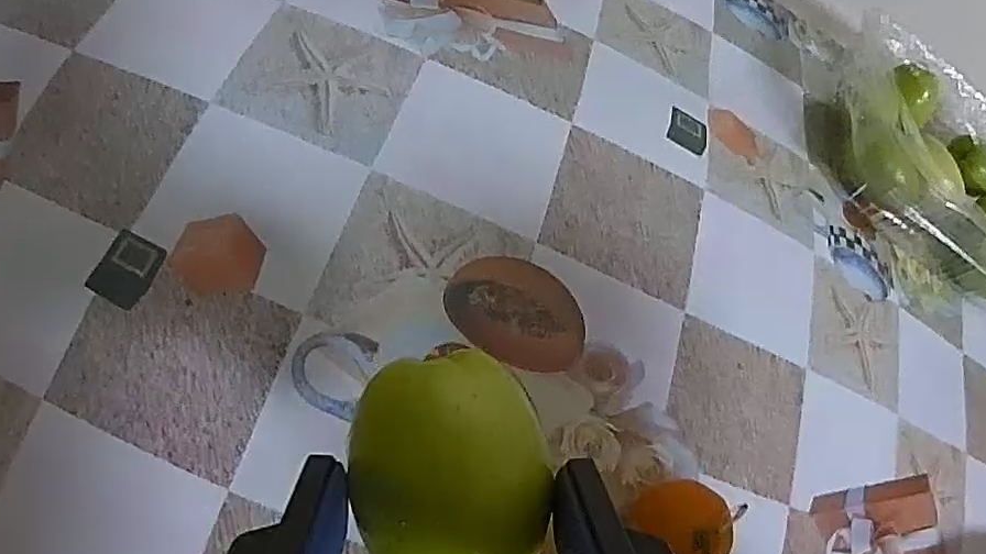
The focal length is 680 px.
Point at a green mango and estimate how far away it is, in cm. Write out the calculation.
Position in the image: (448, 490)
Endpoints: (357, 519), (549, 463)
Apparent size = sqrt((549 - 357)^2 + (519 - 463)^2) = 200 px
True size: about 3.5 cm
Distance from the camera = focal length * true size / apparent size = 680 * 3.5 / 200 = 11.9 cm
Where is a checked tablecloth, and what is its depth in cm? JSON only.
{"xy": [167, 39], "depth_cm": 24.2}
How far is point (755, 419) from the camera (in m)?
0.24
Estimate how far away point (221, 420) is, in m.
0.20
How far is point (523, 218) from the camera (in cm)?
25.1
